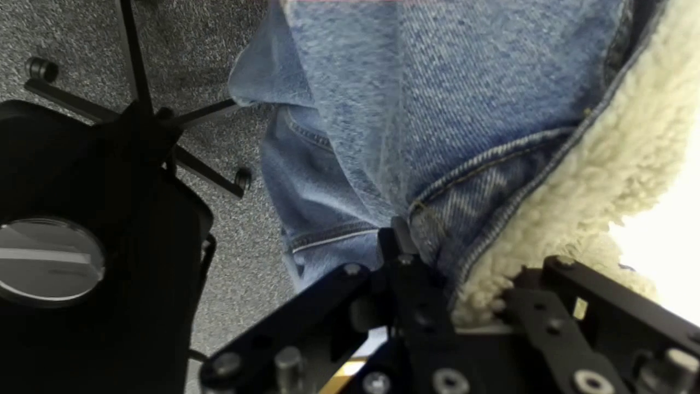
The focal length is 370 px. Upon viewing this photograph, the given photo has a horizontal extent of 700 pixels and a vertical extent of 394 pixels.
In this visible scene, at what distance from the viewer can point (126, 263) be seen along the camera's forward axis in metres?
0.522

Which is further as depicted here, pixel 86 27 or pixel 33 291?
pixel 86 27

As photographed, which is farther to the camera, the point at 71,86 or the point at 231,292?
the point at 231,292

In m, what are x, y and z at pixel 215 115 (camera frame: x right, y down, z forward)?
(-0.353, -0.221, 1.026)

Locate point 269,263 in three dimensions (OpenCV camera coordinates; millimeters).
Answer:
(-315, 284, 1584)

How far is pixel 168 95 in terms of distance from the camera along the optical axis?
1100mm

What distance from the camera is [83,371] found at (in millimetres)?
402

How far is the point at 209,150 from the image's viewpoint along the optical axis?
1.201 m

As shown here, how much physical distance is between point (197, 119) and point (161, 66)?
19.4 centimetres

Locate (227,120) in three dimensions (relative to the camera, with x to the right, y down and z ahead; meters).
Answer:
(-0.356, -0.230, 1.137)

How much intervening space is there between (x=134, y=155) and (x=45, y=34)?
0.686 meters

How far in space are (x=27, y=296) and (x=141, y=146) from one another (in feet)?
1.104

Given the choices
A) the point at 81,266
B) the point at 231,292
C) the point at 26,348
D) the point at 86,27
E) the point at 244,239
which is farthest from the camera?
the point at 231,292

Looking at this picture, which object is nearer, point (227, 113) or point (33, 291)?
point (33, 291)

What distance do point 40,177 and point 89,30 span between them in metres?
0.712

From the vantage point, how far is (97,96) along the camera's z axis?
1.110 metres

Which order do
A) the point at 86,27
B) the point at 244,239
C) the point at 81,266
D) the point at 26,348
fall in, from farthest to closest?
the point at 244,239 > the point at 86,27 > the point at 81,266 > the point at 26,348

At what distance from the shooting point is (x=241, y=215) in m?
1.410

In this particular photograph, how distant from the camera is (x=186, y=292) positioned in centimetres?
59.8

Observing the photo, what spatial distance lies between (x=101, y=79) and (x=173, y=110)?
0.204 m

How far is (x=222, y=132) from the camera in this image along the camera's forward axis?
3.810 feet

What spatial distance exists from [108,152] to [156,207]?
11.3cm

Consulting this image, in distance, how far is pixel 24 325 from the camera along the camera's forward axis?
0.371 metres
